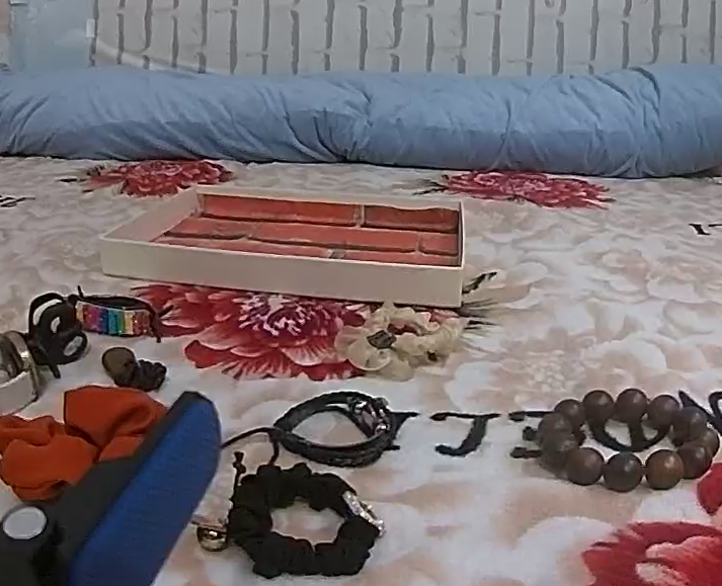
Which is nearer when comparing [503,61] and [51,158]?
[51,158]

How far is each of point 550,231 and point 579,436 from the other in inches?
15.05

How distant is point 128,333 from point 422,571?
0.298m

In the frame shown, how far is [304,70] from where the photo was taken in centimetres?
144.8

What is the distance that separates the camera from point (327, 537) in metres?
0.251

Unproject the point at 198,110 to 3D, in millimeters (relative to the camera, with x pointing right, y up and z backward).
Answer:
(-303, 320, -1080)

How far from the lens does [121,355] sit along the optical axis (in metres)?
0.406

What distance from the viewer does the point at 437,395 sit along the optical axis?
379mm

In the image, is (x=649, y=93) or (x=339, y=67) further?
(x=339, y=67)

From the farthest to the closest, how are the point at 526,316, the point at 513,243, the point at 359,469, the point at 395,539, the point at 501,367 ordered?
1. the point at 513,243
2. the point at 526,316
3. the point at 501,367
4. the point at 359,469
5. the point at 395,539

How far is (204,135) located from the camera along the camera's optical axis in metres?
1.077

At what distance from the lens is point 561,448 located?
297 mm

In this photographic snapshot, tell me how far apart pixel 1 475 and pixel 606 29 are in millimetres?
1509

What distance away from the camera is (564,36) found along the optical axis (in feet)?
4.441

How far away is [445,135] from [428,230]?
0.386m

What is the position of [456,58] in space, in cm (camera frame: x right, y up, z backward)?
(21.8, 55.8, -140.2)

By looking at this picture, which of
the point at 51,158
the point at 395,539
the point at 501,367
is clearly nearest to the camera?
the point at 395,539

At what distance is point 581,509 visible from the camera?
0.260m

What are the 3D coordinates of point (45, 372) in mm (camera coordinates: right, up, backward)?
(-217, -60, -387)

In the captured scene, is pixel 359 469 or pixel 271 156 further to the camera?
pixel 271 156

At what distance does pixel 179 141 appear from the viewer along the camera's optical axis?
108.2 cm

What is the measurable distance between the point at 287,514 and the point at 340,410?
10.5cm
